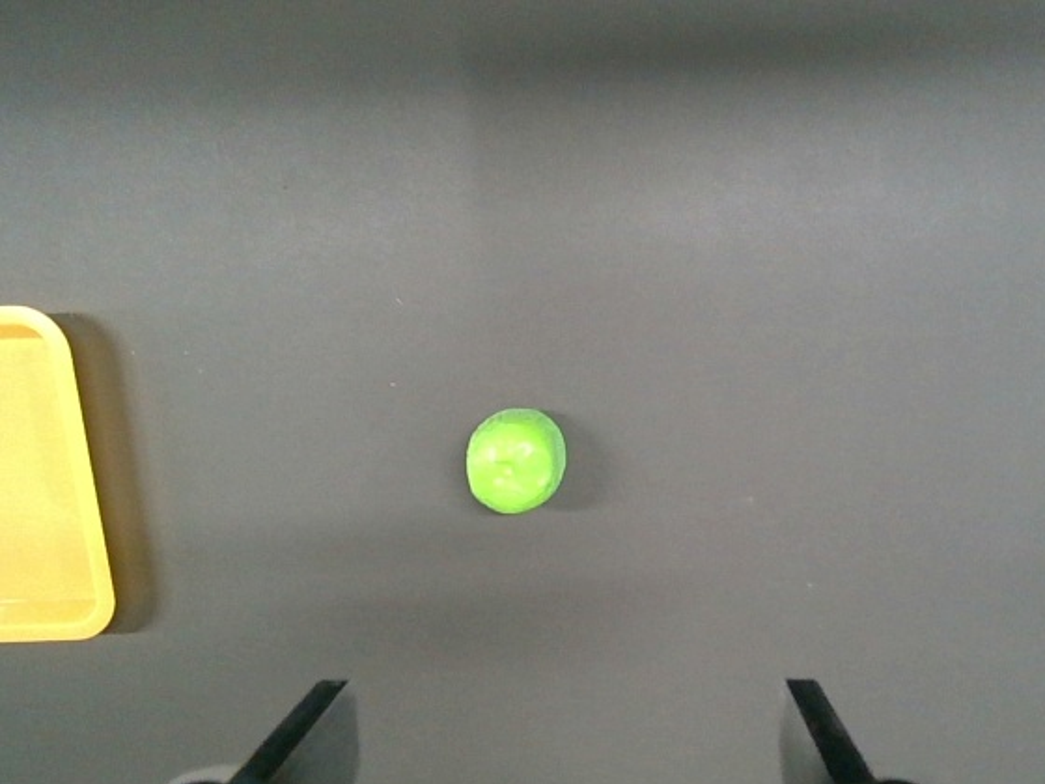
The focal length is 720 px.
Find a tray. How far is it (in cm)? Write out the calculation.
Position in the image: (56, 562)
Edge pixels: (58, 325), (58, 641)
Size in the image = 641 - 325 = 316 px
Physical size ≈ 25.5 cm
Distance = focal length * physical size / size in the image = 720 * 25.5 / 316 = 58.1 cm
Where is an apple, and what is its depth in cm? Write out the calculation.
Position in the image: (517, 462)
Edge pixels: (515, 409), (515, 514)
Size in the image = 514 - 409 = 105 px
Physical size ≈ 7.5 cm
Distance = focal length * physical size / size in the image = 720 * 7.5 / 105 = 51.4 cm
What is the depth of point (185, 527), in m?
0.587
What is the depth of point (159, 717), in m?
0.620
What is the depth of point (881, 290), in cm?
53.5
